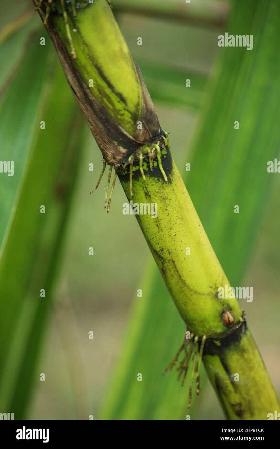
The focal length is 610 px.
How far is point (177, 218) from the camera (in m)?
0.299
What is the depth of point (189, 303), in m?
0.312
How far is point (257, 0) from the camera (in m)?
0.469
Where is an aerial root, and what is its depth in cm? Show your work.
Pixel: (185, 361)
Edge pixels: (188, 407), (192, 333)
Span in the image = sqrt((192 - 188)^2 + (407 - 333)^2) = 74 px
Real span: about 4.0 cm
Distance from the camera = focal length * real span / span in the image = 610 * 4.0 / 74 = 33.0 cm
